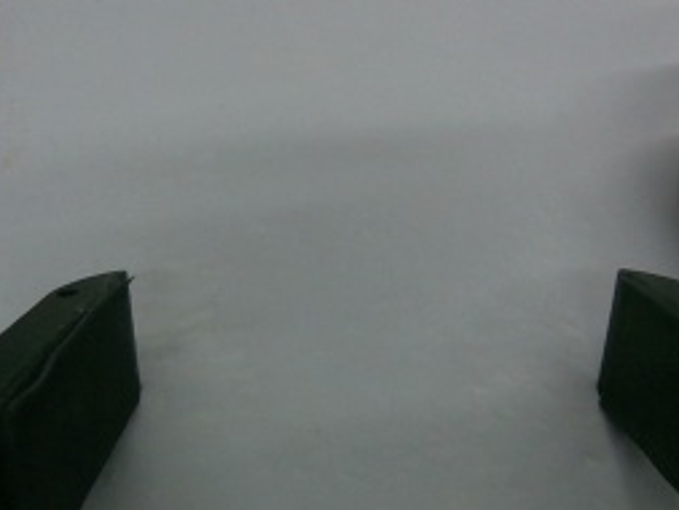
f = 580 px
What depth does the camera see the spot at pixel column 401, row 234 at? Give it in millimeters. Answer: 118
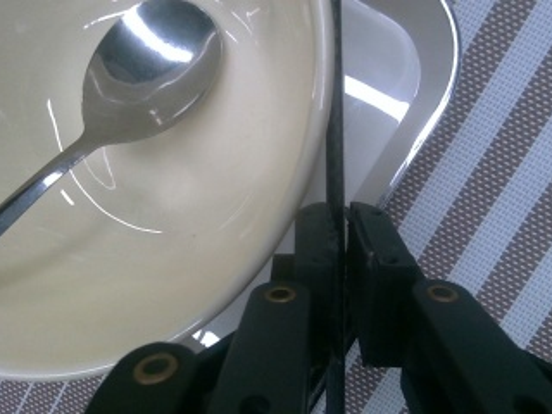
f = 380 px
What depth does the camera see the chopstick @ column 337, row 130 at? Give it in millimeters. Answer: 96
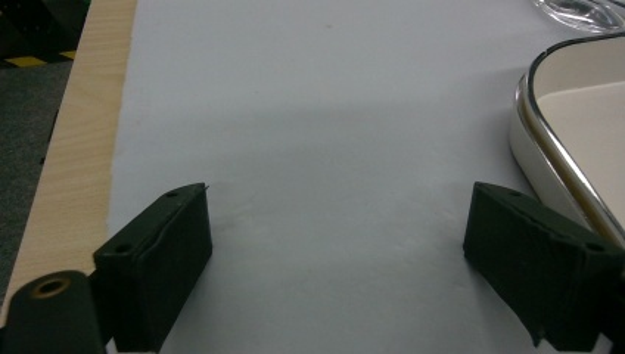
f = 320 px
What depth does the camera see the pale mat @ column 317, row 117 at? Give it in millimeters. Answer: 128
